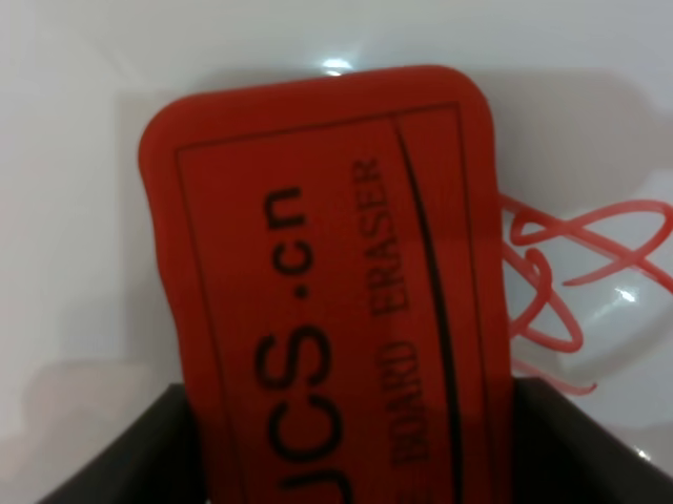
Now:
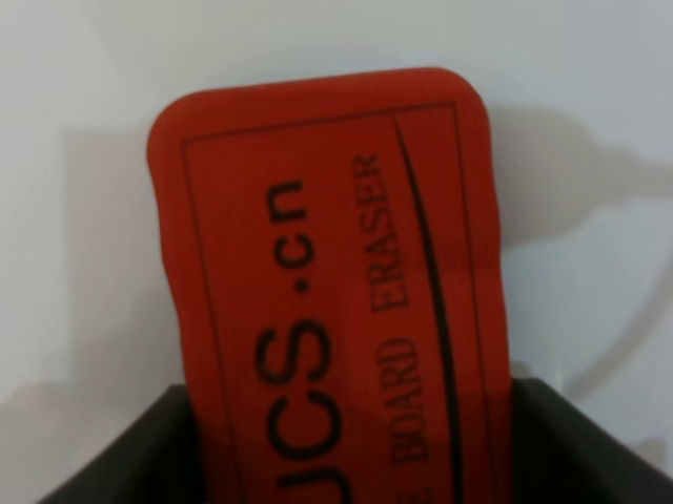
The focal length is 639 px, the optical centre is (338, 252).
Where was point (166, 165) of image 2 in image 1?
moved
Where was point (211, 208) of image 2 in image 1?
moved
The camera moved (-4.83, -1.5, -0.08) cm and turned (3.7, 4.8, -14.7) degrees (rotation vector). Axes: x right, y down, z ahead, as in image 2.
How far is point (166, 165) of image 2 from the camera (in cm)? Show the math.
Match in image 1: it moved, so can't triangulate
Depth ≈ 10.1 cm
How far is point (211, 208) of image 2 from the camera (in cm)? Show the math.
Match in image 1: it moved, so can't triangulate
Depth ≈ 10.2 cm
